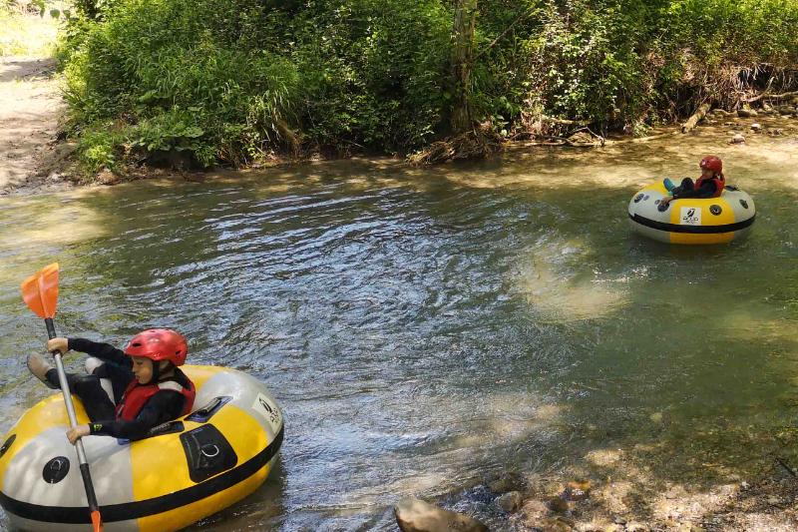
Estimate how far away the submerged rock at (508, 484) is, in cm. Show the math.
Opposite edges: (487, 486), (524, 480)
True size ≈ 21.4 cm
Size in the image = √((524 - 487)² + (486 - 480)²) = 37 px
Focal length ≈ 740 px
Distance from the camera = focal length · true size / size in the image = 740 · 21.4 / 37 = 428.0 cm
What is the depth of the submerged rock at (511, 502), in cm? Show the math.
Opposite edges: (495, 501), (523, 501)
True size ≈ 15.5 cm
Size in the image = 523 - 495 = 28 px
Distance from the camera = focal length · true size / size in the image = 740 · 15.5 / 28 = 409.6 cm
